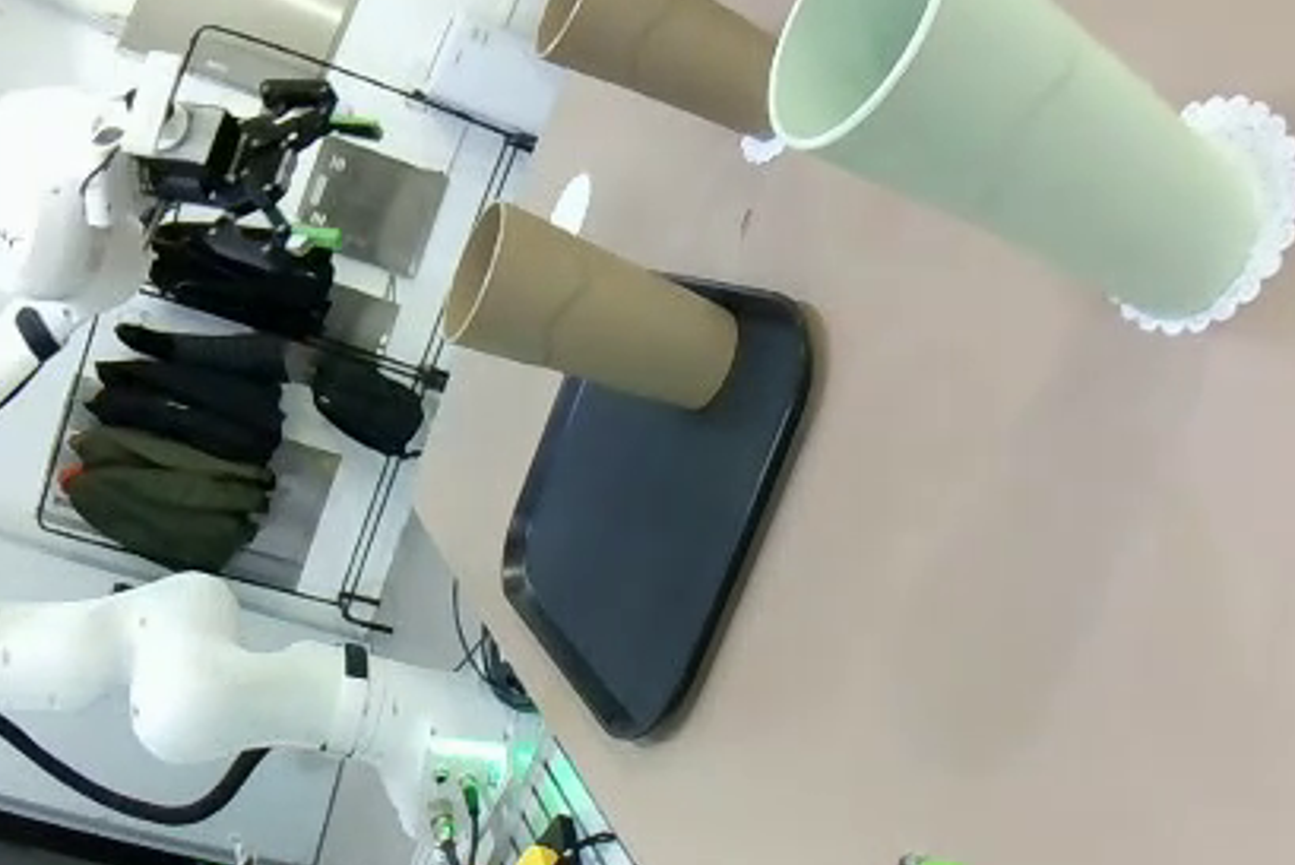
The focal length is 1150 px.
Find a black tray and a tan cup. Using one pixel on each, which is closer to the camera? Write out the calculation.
Black tray: pixel (647, 499), depth ≈ 71.5 cm
Tan cup: pixel (539, 296), depth ≈ 60.3 cm
Depths: 60.3 < 71.5
Closer: tan cup
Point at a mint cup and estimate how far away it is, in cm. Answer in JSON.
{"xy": [929, 71], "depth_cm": 27.3}
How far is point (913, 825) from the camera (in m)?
0.423
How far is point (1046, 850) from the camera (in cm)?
35.7
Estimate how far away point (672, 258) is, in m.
0.783
